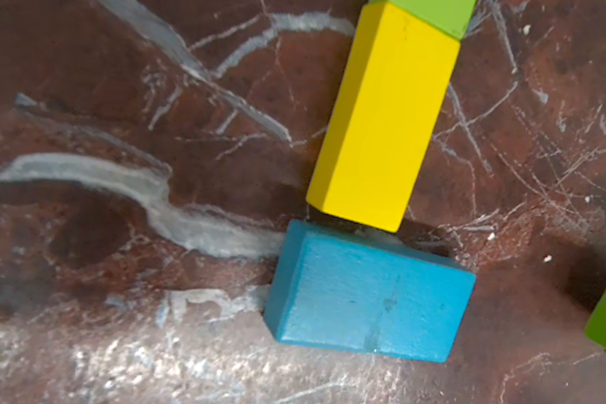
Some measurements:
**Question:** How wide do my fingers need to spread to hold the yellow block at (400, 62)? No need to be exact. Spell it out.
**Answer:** Three centimetres

